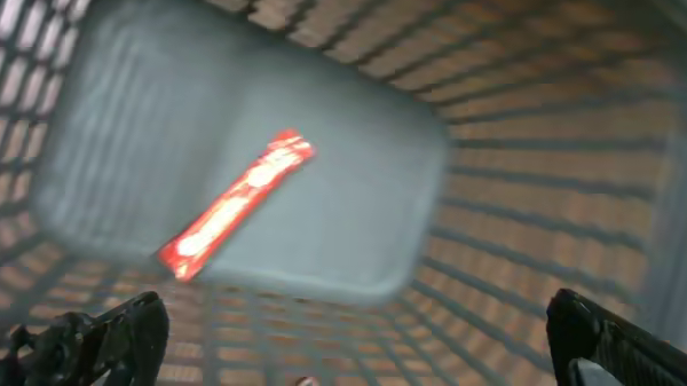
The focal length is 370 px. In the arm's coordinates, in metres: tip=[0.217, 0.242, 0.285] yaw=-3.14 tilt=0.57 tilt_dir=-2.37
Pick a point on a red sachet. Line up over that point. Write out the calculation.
Red sachet: pixel (189, 250)
Spot straight below the gripper: (233, 198)
Offset right in the image ≈ -0.037 m
Offset up in the image ≈ -0.044 m
Image right, in the arm's axes = (cos(yaw), sin(yaw)) = (cos(-3.14), sin(-3.14)) = (-1.000, -0.002)
Image up, in the arm's axes = (-sin(yaw), cos(yaw)) = (0.002, -1.000)
Move = offset right × image right + offset up × image up = -0.037 × (-1.000, -0.002) + (-0.044) × (0.002, -1.000) = (0.037, 0.044) m
New position = tip + move = (0.217, 0.242) + (0.037, 0.044) = (0.254, 0.286) m
Distance to move = √(0.037² + 0.044²) = 0.057 m
Lined up already (within 0.02 m)? 0.057 ≥ 0.02, so no
